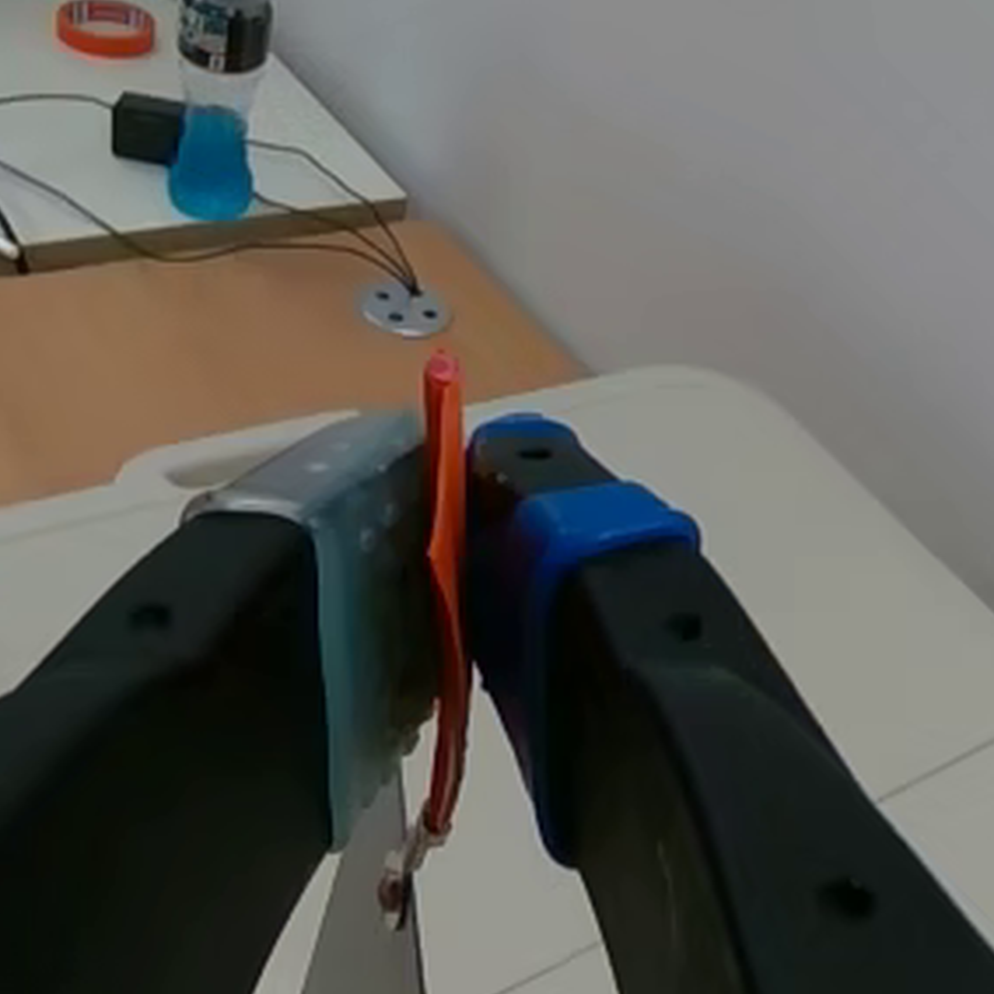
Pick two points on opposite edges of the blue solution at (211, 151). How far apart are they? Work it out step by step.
Real size ≈ 8.7 cm
Edges: (211, 110), (211, 218)
Size in the image = 218 - 110 = 108 px
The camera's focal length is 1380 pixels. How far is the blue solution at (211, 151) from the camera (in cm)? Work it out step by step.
Distance = focal length * real size / size in the image = 1380 * 8.7 / 108 = 111.2 cm
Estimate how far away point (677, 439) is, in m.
0.700
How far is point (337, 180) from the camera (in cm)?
120.2
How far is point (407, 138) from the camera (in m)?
1.225
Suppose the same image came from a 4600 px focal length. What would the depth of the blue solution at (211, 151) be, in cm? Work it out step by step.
Distance = focal length * real size / size in the image = 4600 * 8.7 / 108 = 370.6 cm
